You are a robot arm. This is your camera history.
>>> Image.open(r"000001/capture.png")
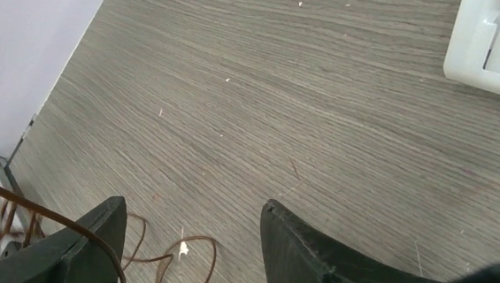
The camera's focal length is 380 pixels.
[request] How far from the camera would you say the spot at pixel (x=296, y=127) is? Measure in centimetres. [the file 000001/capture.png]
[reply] 24.4 cm.
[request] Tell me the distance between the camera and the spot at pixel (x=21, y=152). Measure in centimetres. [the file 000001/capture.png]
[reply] 45.2 cm.
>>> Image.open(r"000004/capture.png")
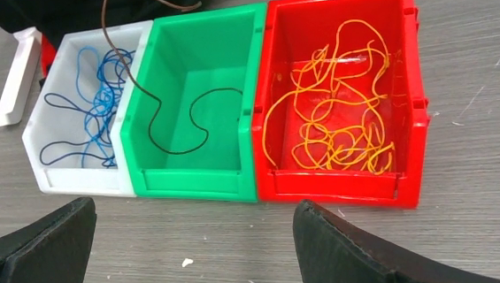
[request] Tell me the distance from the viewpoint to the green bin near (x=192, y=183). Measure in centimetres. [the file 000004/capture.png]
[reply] 33.7 cm.
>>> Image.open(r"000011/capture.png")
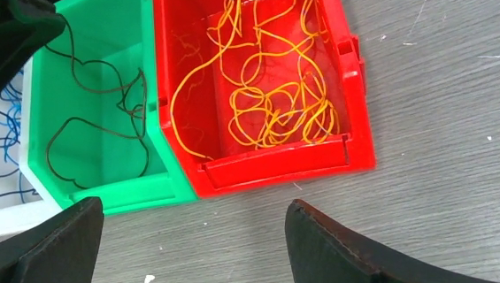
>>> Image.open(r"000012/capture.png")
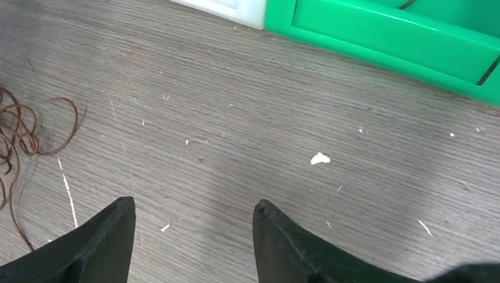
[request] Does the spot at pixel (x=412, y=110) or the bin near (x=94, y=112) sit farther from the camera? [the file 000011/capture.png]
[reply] The bin near (x=94, y=112).
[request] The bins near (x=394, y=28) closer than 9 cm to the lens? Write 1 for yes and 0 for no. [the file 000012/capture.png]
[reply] 0
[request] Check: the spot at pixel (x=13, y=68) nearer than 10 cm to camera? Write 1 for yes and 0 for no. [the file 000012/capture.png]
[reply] 0
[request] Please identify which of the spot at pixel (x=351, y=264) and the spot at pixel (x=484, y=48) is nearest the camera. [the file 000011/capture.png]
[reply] The spot at pixel (x=351, y=264).
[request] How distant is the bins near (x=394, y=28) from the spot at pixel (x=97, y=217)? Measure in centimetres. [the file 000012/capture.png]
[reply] 15.2 cm.
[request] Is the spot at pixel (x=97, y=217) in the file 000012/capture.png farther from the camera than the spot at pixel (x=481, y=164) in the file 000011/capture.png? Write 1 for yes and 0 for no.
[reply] 0
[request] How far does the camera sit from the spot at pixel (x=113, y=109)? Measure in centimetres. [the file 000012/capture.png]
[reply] 25.9 cm.
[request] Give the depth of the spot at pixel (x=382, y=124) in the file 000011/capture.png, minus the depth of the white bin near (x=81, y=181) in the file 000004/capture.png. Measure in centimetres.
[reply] -9.5 cm.
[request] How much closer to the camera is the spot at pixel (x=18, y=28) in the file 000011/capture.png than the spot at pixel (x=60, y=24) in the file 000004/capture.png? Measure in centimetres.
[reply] 30.9 cm.
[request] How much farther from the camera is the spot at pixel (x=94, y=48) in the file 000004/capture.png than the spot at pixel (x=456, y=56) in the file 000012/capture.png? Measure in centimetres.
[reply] 24.9 cm.
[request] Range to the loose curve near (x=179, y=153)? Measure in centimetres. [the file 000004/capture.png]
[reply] 39.8 cm.
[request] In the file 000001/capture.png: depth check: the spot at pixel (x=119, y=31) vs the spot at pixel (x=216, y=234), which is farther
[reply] The spot at pixel (x=119, y=31).
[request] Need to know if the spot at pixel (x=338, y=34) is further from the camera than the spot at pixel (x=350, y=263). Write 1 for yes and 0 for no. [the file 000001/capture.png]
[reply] 1
